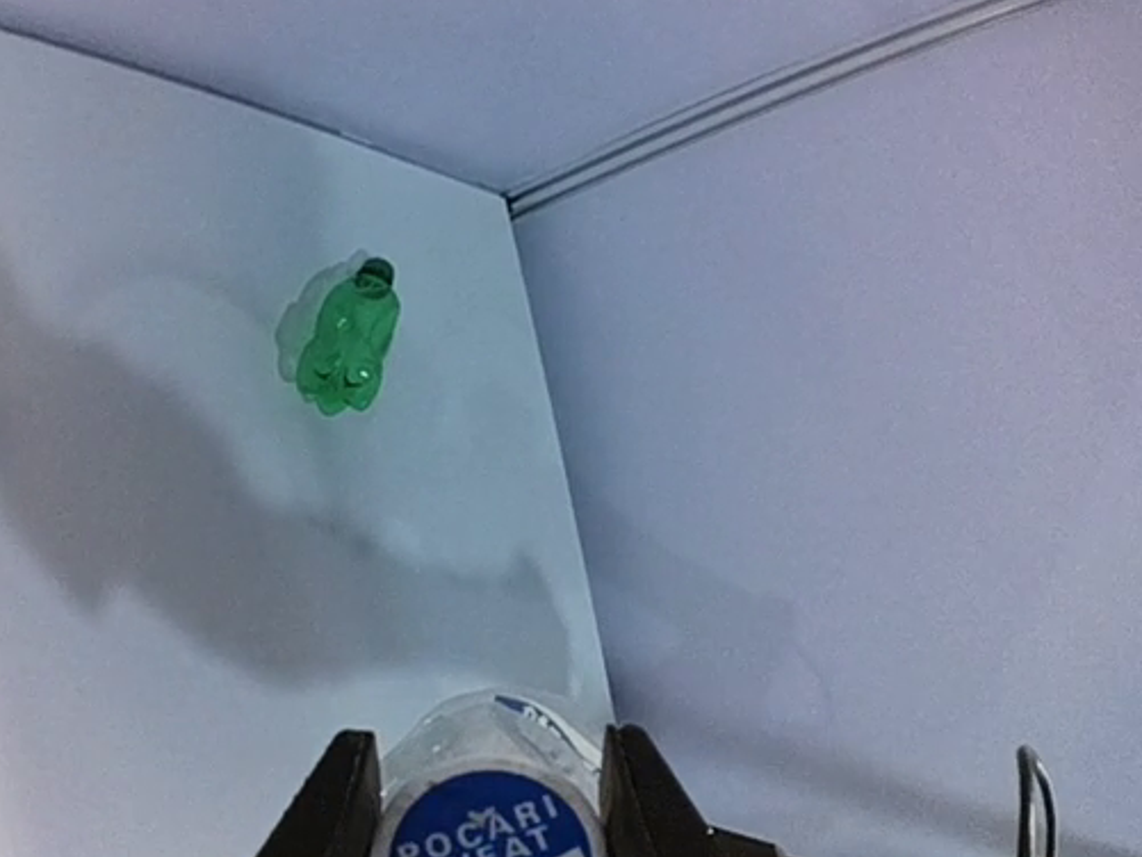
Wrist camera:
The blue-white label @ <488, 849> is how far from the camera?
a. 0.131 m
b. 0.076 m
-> b
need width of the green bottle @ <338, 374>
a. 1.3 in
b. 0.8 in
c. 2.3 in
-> c
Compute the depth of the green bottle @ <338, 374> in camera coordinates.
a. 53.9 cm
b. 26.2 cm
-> a
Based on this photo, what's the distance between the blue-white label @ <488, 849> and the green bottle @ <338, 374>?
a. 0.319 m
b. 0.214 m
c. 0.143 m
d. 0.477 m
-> d
